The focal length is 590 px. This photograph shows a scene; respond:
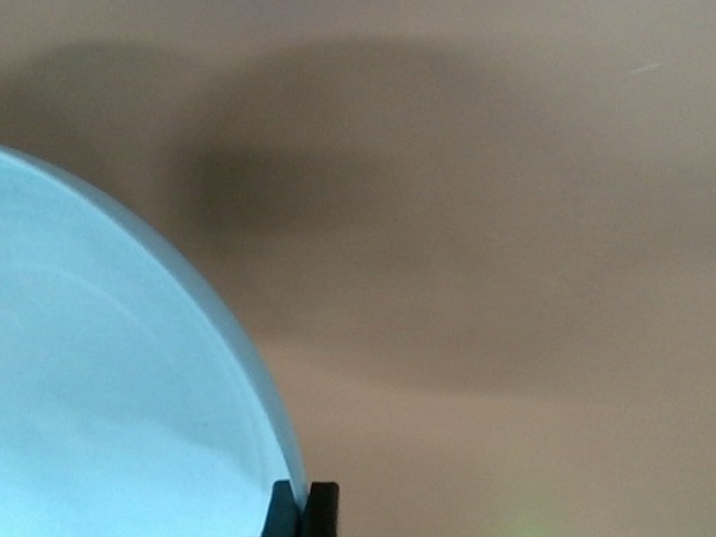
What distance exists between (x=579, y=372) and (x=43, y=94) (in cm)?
32.0

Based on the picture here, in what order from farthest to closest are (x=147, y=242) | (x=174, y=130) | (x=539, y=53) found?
(x=174, y=130), (x=539, y=53), (x=147, y=242)

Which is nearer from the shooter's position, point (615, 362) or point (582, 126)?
point (582, 126)

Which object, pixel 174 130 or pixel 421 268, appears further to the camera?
pixel 421 268

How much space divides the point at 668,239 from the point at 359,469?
0.827 feet

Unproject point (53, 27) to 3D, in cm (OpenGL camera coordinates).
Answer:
(-13.7, 10.8, -26.3)

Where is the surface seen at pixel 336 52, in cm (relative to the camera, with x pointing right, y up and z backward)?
(-0.9, 9.1, -25.1)

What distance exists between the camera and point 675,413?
13.50 inches

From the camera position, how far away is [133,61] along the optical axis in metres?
0.267

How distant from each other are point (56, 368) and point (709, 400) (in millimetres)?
335

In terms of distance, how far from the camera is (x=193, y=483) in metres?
0.189

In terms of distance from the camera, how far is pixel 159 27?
256 millimetres

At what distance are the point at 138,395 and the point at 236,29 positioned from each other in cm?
15.8

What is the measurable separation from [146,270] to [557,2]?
0.595 ft

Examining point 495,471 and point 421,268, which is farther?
point 495,471

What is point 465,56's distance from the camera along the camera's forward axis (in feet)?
0.802

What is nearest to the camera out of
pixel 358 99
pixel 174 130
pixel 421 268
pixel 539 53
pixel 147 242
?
pixel 147 242

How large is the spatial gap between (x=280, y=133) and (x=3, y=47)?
5.32 inches

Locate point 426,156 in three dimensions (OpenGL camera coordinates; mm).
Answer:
(31, 51, -274)

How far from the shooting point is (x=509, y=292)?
1.026ft

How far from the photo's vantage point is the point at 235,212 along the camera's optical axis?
30.7 centimetres

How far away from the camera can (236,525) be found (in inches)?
7.27

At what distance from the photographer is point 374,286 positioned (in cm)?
32.3
